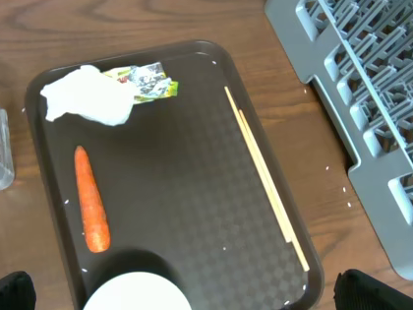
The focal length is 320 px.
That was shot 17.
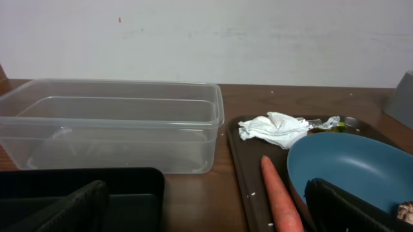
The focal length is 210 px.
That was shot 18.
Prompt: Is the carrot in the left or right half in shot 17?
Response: Left

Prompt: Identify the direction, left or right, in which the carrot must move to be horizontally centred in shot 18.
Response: Left

